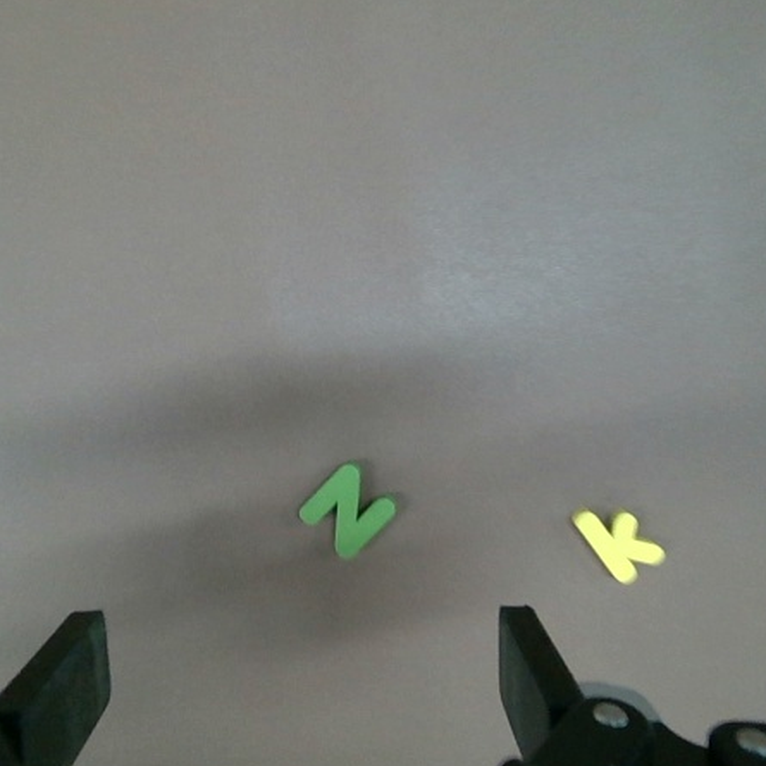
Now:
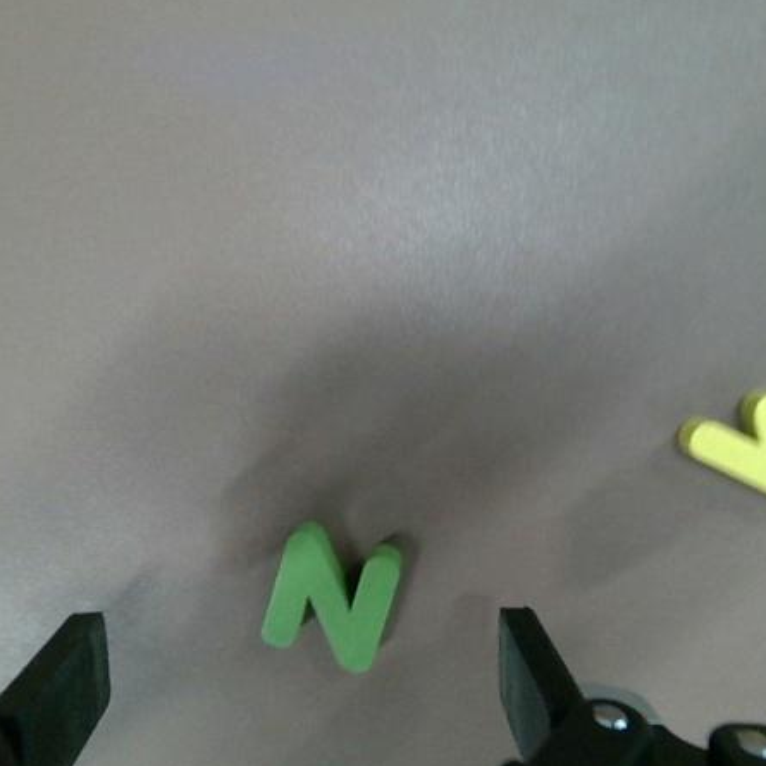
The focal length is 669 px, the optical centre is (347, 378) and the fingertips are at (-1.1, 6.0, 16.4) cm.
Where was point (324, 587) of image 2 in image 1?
[348, 501]
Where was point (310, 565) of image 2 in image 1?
[347, 486]
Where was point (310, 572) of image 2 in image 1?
[344, 489]
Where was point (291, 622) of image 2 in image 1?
[320, 511]
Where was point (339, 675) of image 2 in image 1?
[329, 555]
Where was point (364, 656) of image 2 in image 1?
[352, 548]
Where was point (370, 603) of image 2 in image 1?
[371, 520]
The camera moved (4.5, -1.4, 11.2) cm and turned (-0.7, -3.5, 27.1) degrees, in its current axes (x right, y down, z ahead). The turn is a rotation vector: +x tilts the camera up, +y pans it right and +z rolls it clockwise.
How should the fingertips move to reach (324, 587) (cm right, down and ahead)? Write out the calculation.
In image 1: (348, 501)
Lens distortion: small
With the camera's turn undone = (348, 501) rotated by (0.7, 3.5, -27.1) degrees = (442, 470)
Shift in x = 442 − 324 = 118 px
Pixels from centre = 442 − 347 = 95 px
Depth = (focal length × move right − pixels from centre × move ahead) / shift = (669 × 4.5 − 95 × 11.2) / 118 = (3010.5 − 1064) / 118 = 1946.5 / 118 = 16.5 cm
Right of the camera = (x − centre x) × depth / focal length = (324 − 347) × 16.5 / 669 = -0.6 cm
Down from the camera = (y − centre y) × depth / focal length = (587 − 378) × 16.5 / 669 = 5.2 cm
Offset = (right, down, depth) − fingertips = (-0.6, 5.2, 16.5) − (-1.1, 6.0, 16.4) = (0.5, -0.8, 0.1) cm
Between the fingers? yes
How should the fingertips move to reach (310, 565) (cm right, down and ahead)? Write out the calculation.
In image 1: (347, 486)
Lens distortion: small
With the camera's turn undone = (347, 486) rotated by (0.7, 3.5, -27.1) degrees = (434, 457)
Shift in x = 434 − 310 = 124 px
Pixels from centre = 434 − 347 = 87 px
Depth = (focal length × move right − pixels from centre × move ahead) / shift = (669 × 4.5 − 87 × 11.2) / 124 = (3010.5 − 974.4) / 124 = 2036.1 / 124 = 16.4 cm
Right of the camera = (x − centre x) × depth / focal length = (310 − 347) × 16.4 / 669 = -0.9 cm
Down from the camera = (y − centre y) × depth / focal length = (565 − 378) × 16.4 / 669 = 4.6 cm
Offset = (right, down, depth) − fingertips = (-0.9, 4.6, 16.4) − (-1.1, 6.0, 16.4) = (0.2, -1.4, 0.0) cm
Between the fingers? maybe
